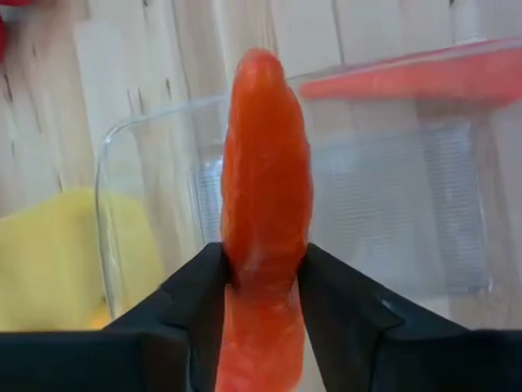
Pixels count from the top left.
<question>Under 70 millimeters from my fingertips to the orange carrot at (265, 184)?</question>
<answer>Yes</answer>
